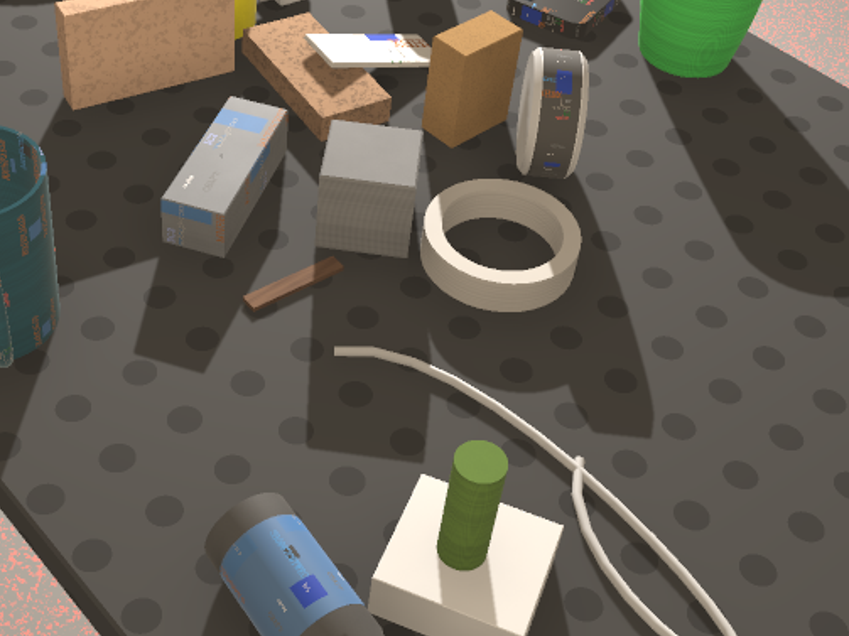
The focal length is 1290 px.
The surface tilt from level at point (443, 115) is 90 deg.
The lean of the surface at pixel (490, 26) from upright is 90 deg.
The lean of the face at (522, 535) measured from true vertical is 90 deg.
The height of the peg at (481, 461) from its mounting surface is 67mm.
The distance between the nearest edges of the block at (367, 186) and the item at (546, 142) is 69mm.
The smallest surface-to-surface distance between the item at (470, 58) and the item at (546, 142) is 9mm.
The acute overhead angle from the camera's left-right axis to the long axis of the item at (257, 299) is 39 deg.
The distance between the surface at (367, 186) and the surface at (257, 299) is 94mm.
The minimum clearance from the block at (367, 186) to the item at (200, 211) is 38mm.
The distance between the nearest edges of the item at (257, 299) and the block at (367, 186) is 9mm.
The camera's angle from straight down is 45 deg.
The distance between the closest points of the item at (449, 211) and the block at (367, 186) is 7mm.
